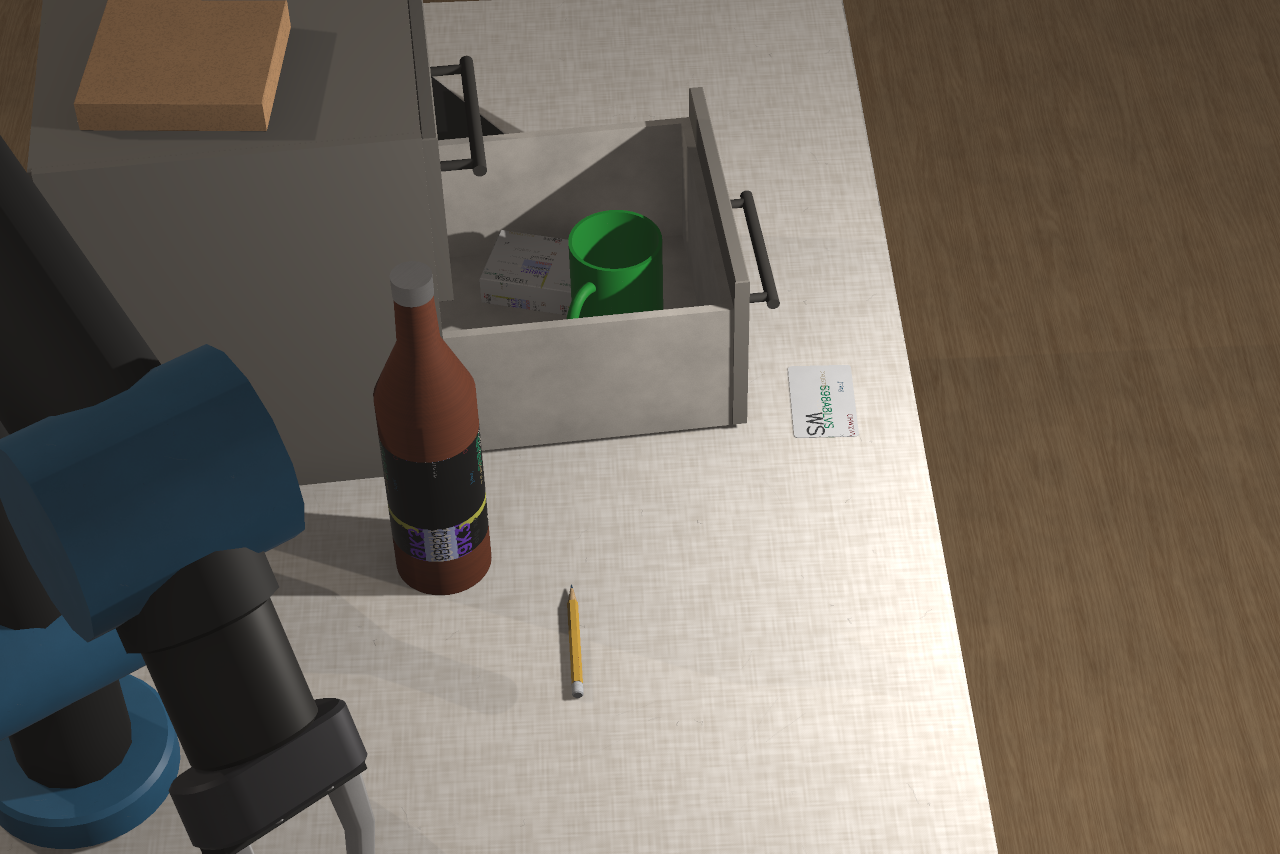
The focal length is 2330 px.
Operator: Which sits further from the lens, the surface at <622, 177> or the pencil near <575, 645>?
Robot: The surface at <622, 177>.
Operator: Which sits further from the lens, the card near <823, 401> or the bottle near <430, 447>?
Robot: The card.
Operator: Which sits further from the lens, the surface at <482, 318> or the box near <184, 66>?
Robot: The surface at <482, 318>.
